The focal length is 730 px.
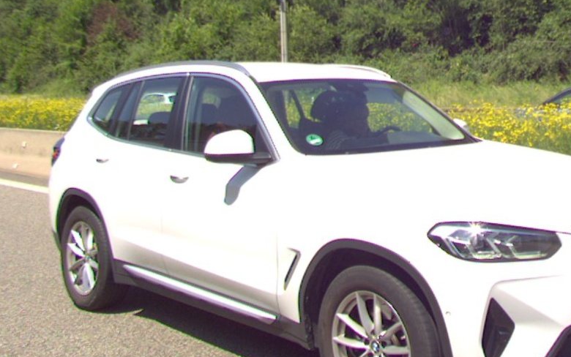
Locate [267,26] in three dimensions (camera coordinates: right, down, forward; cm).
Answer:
(-118, -1000, 4971)

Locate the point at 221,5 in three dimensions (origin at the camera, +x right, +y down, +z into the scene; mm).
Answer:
(-5312, -14283, 62704)

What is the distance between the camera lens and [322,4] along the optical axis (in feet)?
167

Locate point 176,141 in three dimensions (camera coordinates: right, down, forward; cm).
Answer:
(-65, -23, 472)

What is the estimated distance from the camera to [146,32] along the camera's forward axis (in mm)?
77795

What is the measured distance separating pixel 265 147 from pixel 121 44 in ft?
262

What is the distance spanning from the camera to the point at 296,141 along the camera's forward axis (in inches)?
194

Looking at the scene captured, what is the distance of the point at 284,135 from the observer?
5.07 m

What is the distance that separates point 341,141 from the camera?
486 centimetres

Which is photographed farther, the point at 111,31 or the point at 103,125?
the point at 111,31

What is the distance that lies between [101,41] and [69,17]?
21.0 ft

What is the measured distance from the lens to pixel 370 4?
4842 centimetres

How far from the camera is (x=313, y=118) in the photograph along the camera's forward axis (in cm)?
582

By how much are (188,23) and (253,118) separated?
60.6 m

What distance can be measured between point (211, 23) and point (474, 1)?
26.7m

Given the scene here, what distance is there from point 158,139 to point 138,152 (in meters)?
0.27

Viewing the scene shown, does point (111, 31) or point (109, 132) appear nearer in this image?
point (109, 132)

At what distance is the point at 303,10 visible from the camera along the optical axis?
4884 cm

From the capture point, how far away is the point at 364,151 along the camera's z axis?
14.8 feet

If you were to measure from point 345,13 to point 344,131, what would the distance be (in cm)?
4780
